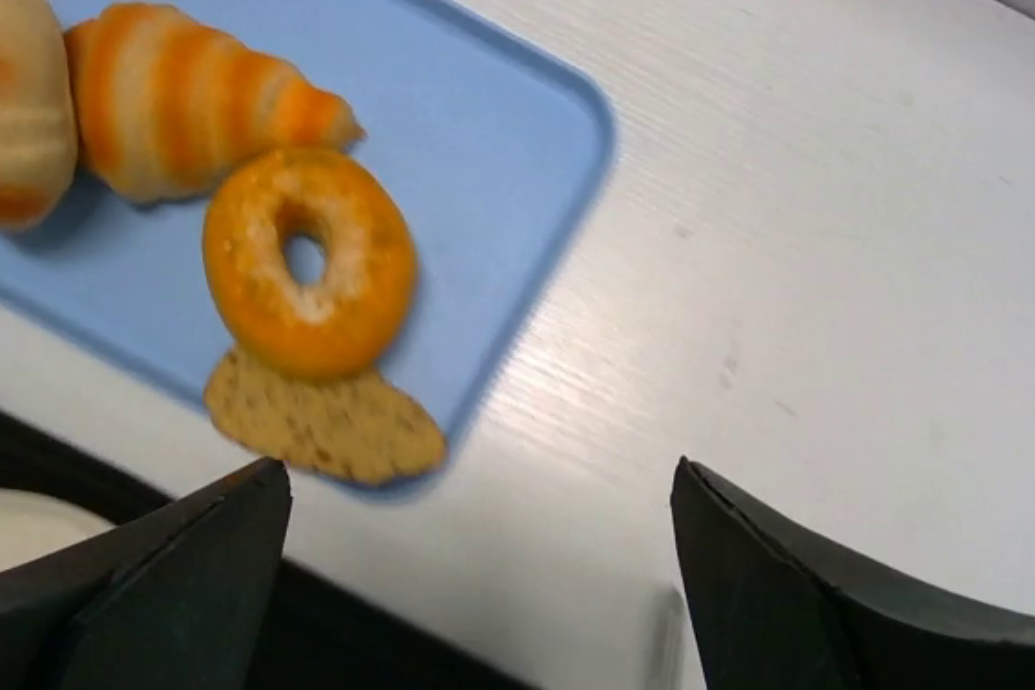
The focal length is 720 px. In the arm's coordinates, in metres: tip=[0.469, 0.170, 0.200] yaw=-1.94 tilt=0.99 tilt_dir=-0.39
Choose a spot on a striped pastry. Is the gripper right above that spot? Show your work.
Striped pastry: at (181, 103)
Where the gripper would land: (481, 473)
Offset right in the image ≈ -0.123 m
Offset up in the image ≈ 0.148 m
Image right, in the arm's axes = (cos(yaw), sin(yaw)) = (cos(-1.94), sin(-1.94)) = (-0.361, -0.933)
Image up, in the arm's axes = (-sin(yaw), cos(yaw)) = (0.933, -0.361)
Move = offset right * image right + offset up * image up = -0.123 * (-0.361, -0.933) + 0.148 * (0.933, -0.361) = (0.182, 0.061) m
New position = tip + move = (0.469, 0.170) + (0.182, 0.061) = (0.651, 0.231) m
Distance to move = sqrt(0.182^2 + 0.061^2) = 0.192 m
Lined up (within 0.02 m)? 0.192 >= 0.02, so no
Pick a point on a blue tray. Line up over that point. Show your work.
Blue tray: at (475, 152)
Where the gripper would land: (481, 473)
Offset right in the image ≈ -0.004 m
Offset up in the image ≈ 0.150 m
Image right, in the arm's axes = (cos(yaw), sin(yaw)) = (cos(-1.94), sin(-1.94)) = (-0.361, -0.933)
Image up, in the arm's axes = (-sin(yaw), cos(yaw)) = (0.933, -0.361)
Move = offset right * image right + offset up * image up = -0.004 * (-0.361, -0.933) + 0.150 * (0.933, -0.361) = (0.141, -0.050) m
New position = tip + move = (0.469, 0.170) + (0.141, -0.050) = (0.610, 0.120) m
Distance to move = sqrt(0.141^2 + (-0.050)^2) = 0.150 m
Lined up before the move (within 0.02 m)? 0.150 >= 0.02, so no
